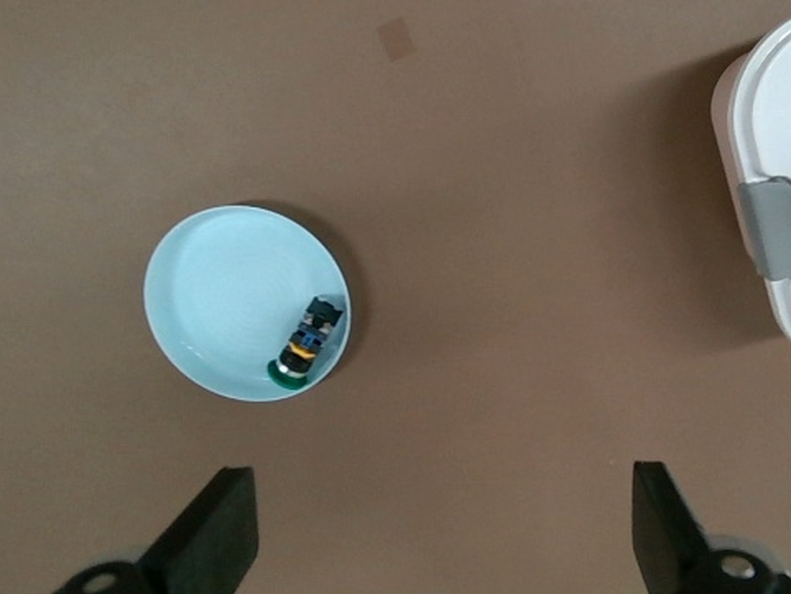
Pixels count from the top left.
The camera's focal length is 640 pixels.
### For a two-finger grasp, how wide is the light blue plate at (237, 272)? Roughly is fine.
18 cm.

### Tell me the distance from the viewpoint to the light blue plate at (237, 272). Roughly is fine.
57 cm.

